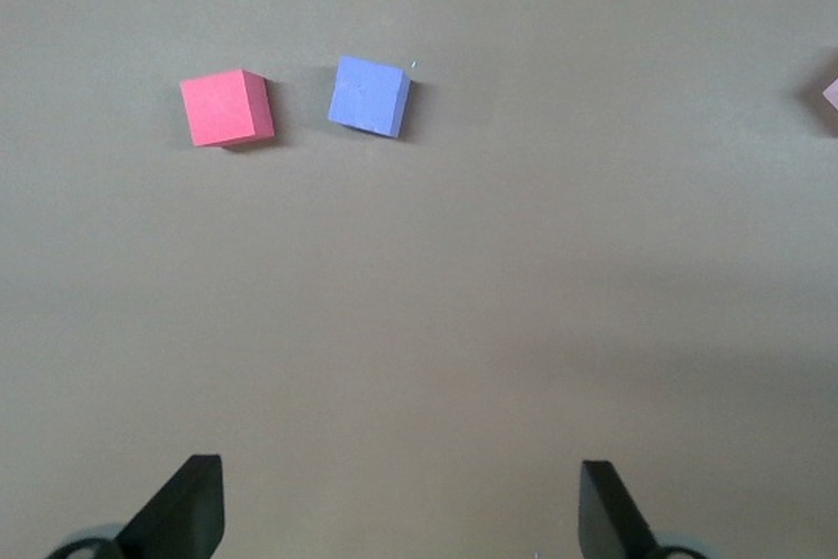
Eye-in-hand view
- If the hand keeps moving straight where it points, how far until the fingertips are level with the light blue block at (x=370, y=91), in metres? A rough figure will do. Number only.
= 0.39
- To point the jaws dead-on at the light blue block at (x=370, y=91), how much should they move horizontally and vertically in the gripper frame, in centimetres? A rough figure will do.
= left 5, up 18
